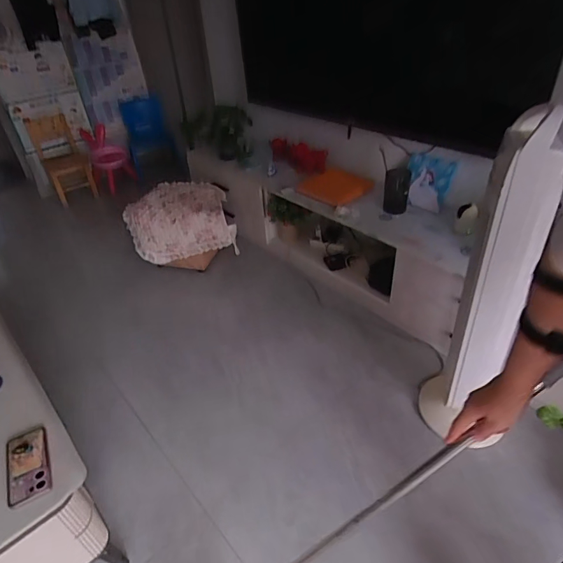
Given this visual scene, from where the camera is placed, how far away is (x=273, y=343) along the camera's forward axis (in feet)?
5.507

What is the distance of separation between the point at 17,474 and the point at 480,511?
119.5cm

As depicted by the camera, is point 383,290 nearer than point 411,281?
No

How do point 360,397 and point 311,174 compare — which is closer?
point 360,397

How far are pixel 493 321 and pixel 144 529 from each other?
1078 millimetres

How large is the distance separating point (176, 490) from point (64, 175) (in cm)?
215.3

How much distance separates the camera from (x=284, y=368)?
160.9 cm

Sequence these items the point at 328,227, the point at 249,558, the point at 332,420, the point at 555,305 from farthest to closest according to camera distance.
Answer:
the point at 328,227
the point at 332,420
the point at 249,558
the point at 555,305

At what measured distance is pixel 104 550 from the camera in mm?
962

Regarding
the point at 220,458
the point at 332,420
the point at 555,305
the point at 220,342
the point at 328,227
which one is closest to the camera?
the point at 555,305

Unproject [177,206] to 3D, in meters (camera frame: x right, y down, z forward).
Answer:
(-0.467, -0.339, 1.836)

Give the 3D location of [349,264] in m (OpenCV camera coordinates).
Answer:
(0.296, -0.074, 1.785)

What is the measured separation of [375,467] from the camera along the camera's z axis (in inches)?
49.43

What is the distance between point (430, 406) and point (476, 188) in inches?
31.11

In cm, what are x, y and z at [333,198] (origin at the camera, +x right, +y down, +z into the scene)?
(21.3, -34.1, 167.7)

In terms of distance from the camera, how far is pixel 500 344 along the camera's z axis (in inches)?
44.11

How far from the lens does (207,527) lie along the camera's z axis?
1108 millimetres

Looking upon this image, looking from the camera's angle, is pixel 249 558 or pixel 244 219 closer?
pixel 249 558

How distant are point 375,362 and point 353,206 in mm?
627

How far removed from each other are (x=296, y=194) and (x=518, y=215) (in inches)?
39.97

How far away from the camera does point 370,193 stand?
1.664m

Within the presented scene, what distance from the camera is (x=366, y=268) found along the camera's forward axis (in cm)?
173.8

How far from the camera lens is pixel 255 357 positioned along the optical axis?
5.374 ft
